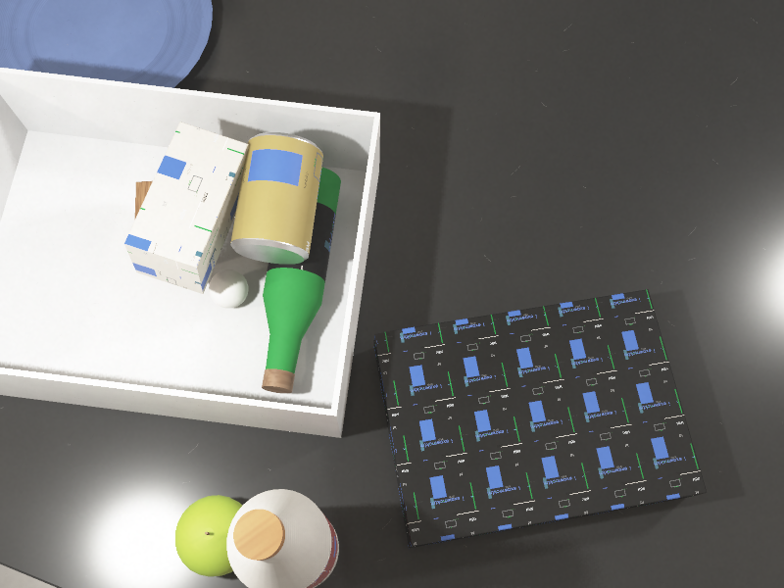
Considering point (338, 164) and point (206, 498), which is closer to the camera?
point (206, 498)

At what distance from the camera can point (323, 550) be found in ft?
1.979

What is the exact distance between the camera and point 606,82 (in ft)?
3.157

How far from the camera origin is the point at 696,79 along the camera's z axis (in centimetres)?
96.6

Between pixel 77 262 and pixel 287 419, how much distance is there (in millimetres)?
302

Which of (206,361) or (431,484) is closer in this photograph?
(431,484)

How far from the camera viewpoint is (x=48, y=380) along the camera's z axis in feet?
2.354

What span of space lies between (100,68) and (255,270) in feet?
1.022

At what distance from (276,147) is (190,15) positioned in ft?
0.996

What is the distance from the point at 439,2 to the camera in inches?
39.10

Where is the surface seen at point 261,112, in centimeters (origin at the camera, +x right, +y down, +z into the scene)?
(-13.0, -18.1, 82.2)

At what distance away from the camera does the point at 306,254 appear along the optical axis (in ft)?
2.538

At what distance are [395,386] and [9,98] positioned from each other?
50.1 cm

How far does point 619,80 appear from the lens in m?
0.964

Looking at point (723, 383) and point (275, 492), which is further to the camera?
point (723, 383)

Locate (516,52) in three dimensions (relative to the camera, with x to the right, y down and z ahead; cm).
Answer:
(14.7, -28.5, 97.3)

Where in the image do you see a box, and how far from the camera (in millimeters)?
(188, 209), 745 millimeters

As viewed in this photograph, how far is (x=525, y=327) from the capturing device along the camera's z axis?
0.807m
